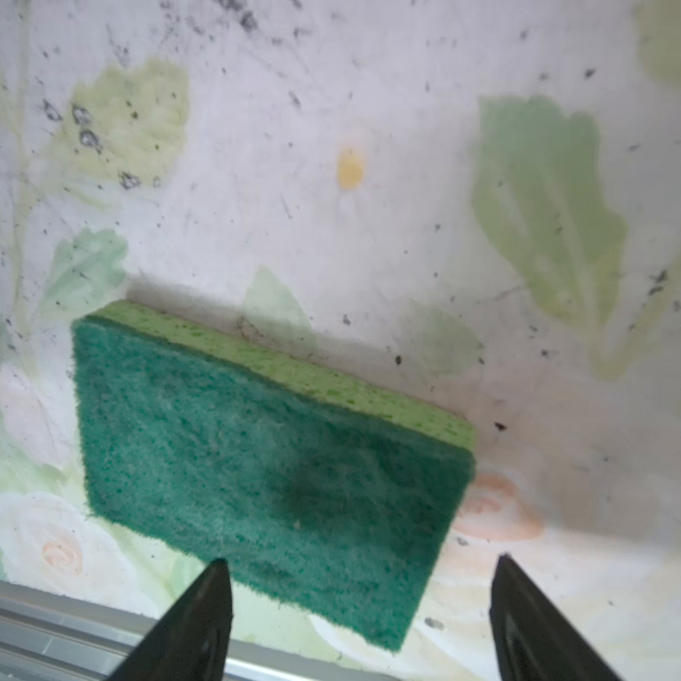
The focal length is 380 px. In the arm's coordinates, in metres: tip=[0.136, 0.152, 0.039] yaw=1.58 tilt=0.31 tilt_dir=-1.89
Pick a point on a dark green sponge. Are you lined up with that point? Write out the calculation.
Dark green sponge: pixel (262, 460)
Spot straight below the gripper: (368, 543)
Gap right in the image: about -0.031 m
Gap up in the image: about 0.019 m
Image right, in the arm's axes = (cos(yaw), sin(yaw)) = (cos(1.58), sin(1.58)) = (-0.009, 1.000)
Image up, in the arm's axes = (-sin(yaw), cos(yaw)) = (-1.000, -0.009)
Move = gap right * image right + gap up * image up = -0.031 * (-0.009, 1.000) + 0.019 * (-1.000, -0.009) = (-0.019, -0.031) m
New position = tip + move = (0.136, 0.152) + (-0.019, -0.031) = (0.117, 0.121) m
Length of the move = sqrt((-0.019)^2 + (-0.031)^2) = 0.036 m
Lined up (within 0.02 m)? 0.036 >= 0.02, so no
